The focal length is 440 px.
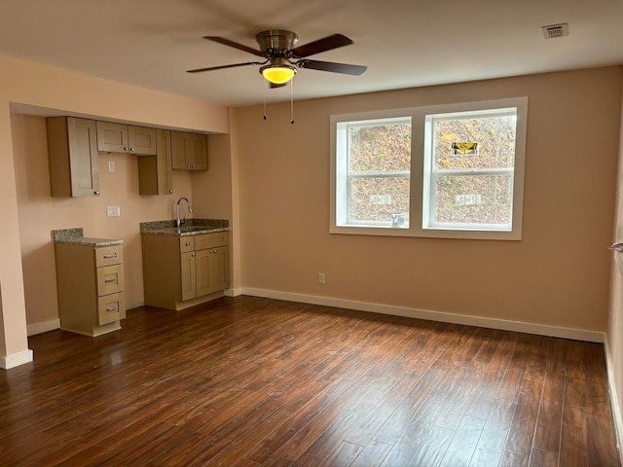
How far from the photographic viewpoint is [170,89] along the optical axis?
4.58 metres

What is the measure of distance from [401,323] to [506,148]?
205 centimetres

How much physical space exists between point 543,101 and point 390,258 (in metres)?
2.11

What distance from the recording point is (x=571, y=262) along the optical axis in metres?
3.98

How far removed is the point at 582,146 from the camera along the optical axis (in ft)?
12.7

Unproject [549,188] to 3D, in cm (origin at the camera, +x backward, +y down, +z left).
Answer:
(-402, -42, -219)

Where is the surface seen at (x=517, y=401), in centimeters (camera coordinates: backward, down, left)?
(-289, 111, -136)

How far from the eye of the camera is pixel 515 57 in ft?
11.4

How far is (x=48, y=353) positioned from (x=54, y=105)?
2.13 m

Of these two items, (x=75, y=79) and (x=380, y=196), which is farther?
(x=380, y=196)

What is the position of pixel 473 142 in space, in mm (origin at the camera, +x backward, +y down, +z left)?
(-4438, -923, -1643)

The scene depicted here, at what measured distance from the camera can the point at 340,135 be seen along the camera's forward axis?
5.05m

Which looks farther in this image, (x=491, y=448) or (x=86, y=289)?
(x=86, y=289)

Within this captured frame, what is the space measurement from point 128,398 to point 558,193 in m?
3.92

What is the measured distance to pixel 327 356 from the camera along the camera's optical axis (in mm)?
3699

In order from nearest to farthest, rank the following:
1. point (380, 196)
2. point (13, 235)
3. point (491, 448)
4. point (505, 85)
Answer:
point (491, 448)
point (13, 235)
point (505, 85)
point (380, 196)

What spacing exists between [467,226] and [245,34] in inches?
114

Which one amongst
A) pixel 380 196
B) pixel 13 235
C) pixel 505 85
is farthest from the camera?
pixel 380 196

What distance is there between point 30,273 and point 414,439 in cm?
381

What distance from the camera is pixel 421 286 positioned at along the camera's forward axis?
4.72m

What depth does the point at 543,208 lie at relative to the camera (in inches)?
160

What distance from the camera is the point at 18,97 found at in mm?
3480

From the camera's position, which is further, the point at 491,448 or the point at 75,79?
the point at 75,79
